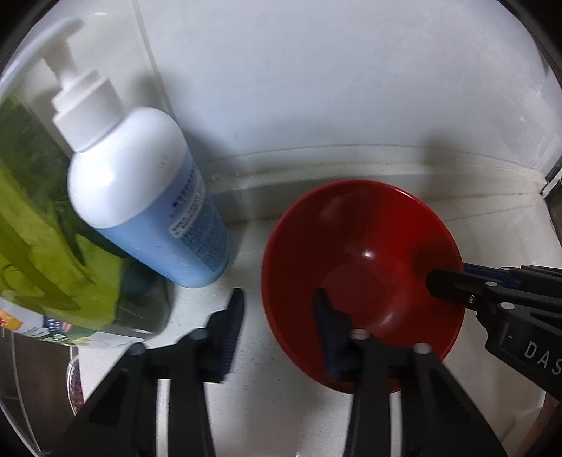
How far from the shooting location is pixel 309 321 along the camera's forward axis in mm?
125

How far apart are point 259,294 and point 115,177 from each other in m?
0.129

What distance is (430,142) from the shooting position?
0.463 ft

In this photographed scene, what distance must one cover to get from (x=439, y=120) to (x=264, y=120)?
14.1 centimetres

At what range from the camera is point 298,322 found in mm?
114

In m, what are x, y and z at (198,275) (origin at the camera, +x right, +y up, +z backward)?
(-0.052, -0.024, -0.132)

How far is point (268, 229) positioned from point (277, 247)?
0.242 feet

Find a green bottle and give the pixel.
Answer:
[42,218]

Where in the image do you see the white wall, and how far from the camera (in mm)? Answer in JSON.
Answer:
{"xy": [316, 88], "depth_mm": 101}

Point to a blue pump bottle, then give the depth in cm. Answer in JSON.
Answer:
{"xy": [147, 196], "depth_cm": 6.6}

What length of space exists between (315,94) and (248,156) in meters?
0.063

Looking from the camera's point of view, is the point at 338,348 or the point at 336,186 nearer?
the point at 338,348

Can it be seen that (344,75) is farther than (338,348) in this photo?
Yes

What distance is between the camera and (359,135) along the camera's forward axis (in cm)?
13.7

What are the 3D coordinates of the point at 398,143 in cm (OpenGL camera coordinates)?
(9.8, 7.8, -14.3)

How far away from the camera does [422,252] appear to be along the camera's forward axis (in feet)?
0.405

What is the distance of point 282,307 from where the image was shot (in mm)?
107

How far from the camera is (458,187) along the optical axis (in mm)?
178

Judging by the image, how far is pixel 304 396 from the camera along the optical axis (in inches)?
4.87

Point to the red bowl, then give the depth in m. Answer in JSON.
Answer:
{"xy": [361, 281], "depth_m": 0.148}
